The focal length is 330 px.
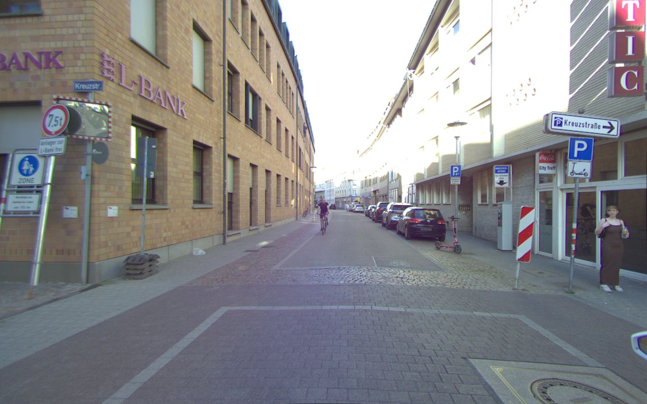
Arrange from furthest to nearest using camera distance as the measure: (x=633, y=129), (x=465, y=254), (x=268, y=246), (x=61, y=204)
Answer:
(x=268, y=246) > (x=465, y=254) > (x=633, y=129) > (x=61, y=204)

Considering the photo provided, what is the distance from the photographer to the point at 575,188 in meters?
8.83

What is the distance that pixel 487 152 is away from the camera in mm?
13838

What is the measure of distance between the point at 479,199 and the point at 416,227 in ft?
12.1

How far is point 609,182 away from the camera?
765cm

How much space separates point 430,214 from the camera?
47.9ft

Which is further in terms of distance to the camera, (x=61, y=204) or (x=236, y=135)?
(x=236, y=135)

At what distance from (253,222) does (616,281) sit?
15.2m

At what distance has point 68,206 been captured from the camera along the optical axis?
6600 mm

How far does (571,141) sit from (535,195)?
477cm

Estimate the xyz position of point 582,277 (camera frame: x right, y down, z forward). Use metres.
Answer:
(5.46, 1.49, 7.06)

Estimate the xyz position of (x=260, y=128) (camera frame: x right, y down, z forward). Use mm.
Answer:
(-3774, -4215, 19116)

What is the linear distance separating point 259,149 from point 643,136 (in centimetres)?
1584

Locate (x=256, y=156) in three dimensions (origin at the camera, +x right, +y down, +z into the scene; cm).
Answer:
(-379, -249, 1804)

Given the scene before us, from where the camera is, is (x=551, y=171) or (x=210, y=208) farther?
(x=210, y=208)

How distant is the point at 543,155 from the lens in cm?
958

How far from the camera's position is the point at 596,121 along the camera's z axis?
6.25 metres

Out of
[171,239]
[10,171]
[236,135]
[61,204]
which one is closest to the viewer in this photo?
[10,171]

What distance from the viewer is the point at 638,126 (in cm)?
700

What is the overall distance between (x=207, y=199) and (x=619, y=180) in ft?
39.2

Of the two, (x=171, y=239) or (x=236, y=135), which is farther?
(x=236, y=135)

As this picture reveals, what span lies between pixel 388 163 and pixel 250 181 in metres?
27.2

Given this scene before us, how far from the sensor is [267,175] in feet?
69.2
